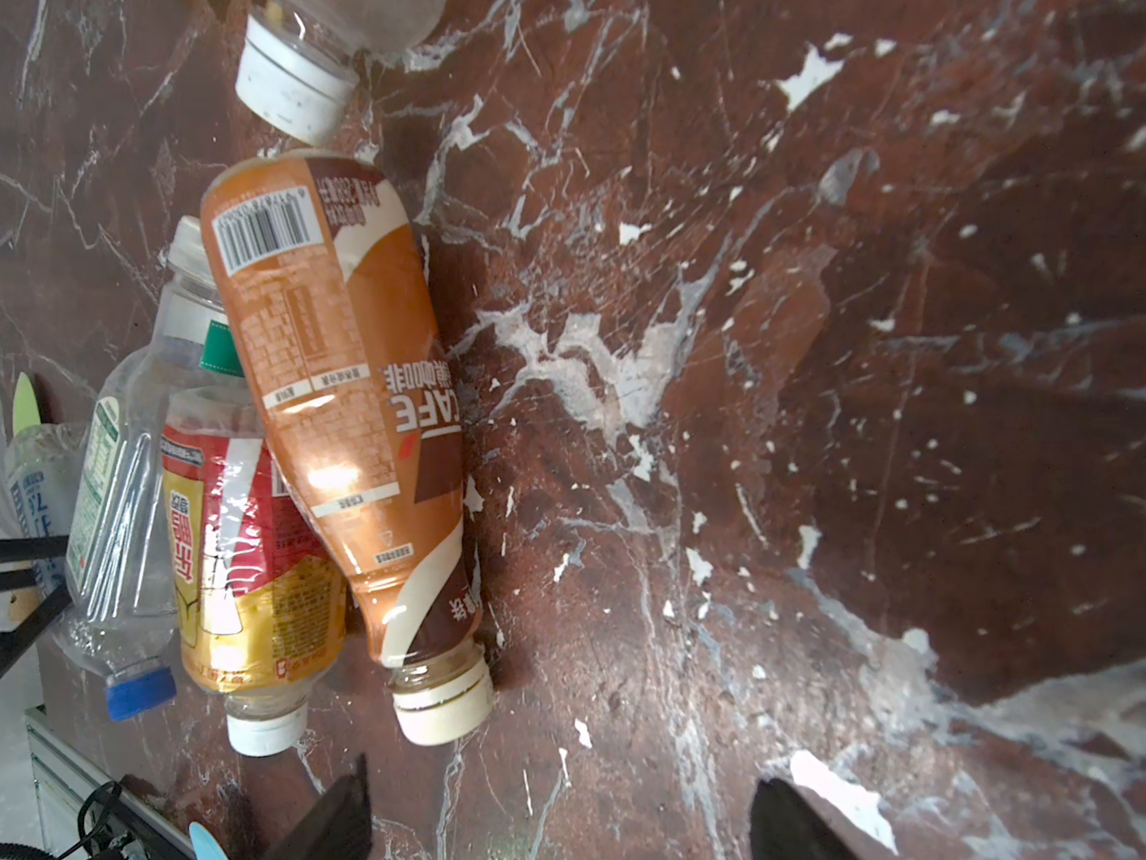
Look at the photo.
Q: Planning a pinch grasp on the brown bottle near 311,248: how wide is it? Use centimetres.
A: 5.2 centimetres
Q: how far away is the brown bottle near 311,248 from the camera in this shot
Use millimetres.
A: 143 millimetres
